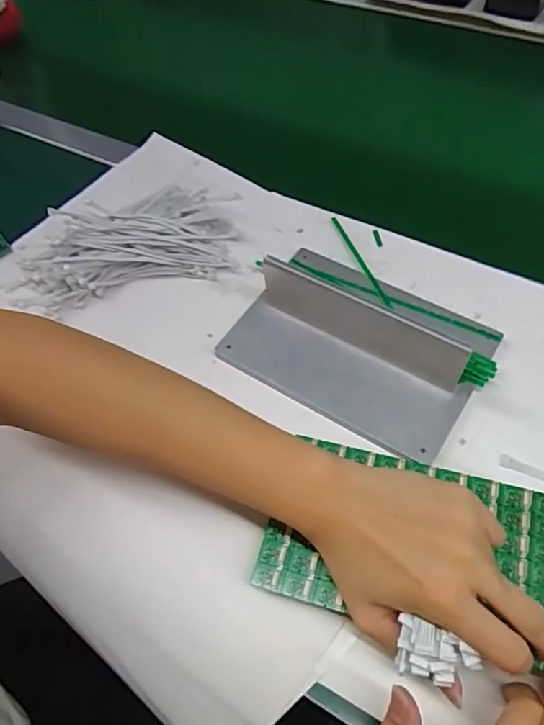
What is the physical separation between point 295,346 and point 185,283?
0.131 metres

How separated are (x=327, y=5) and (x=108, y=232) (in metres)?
0.526

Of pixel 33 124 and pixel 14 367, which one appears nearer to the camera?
pixel 14 367

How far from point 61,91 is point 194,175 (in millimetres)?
326

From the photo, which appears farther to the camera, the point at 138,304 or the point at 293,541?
the point at 138,304

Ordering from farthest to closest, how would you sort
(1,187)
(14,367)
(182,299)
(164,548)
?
(1,187), (182,299), (164,548), (14,367)

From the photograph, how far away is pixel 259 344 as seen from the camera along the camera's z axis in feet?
1.386

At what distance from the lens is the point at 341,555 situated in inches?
11.15

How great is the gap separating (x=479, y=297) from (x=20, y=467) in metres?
0.403

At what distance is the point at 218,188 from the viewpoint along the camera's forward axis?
53.5 centimetres

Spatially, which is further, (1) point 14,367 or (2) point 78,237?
(2) point 78,237

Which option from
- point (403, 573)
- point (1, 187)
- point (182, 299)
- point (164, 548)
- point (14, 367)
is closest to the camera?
point (403, 573)

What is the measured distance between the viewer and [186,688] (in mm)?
312

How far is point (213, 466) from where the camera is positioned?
30.2cm

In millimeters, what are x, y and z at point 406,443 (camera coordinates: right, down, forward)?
(100, 61, 363)

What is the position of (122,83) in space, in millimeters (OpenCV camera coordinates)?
(-190, -353, 677)

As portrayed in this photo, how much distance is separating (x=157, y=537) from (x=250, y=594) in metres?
0.078

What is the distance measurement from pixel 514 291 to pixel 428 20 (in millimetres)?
490

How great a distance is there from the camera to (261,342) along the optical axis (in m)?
0.424

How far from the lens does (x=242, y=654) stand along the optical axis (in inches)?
12.14

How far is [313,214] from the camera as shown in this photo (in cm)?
51.0

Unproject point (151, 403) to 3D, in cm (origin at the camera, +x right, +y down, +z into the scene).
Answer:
(-7.4, 2.6, 30.8)

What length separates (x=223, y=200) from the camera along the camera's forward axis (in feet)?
1.739
